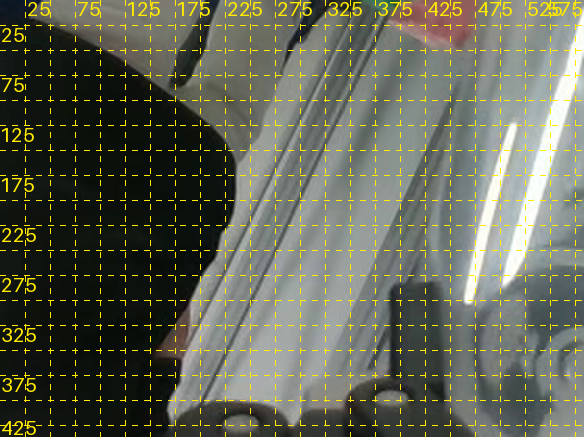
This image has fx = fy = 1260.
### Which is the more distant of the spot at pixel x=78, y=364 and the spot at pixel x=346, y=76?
The spot at pixel x=346, y=76

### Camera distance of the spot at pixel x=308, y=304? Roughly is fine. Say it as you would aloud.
Three hundred thirteen centimetres

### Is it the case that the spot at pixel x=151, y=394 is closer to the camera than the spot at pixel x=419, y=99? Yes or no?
Yes

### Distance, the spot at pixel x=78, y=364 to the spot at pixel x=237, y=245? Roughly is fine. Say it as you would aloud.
Two hundred thirty-three centimetres

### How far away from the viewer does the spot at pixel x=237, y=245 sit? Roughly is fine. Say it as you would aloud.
Three hundred eighty-three centimetres

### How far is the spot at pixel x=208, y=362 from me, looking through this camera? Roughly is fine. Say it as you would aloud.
Three hundred sixty-six centimetres

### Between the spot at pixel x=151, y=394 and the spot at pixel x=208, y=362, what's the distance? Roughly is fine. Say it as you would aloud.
Two hundred six centimetres

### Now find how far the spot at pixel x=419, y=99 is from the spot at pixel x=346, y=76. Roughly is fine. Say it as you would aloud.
Sixty-five centimetres

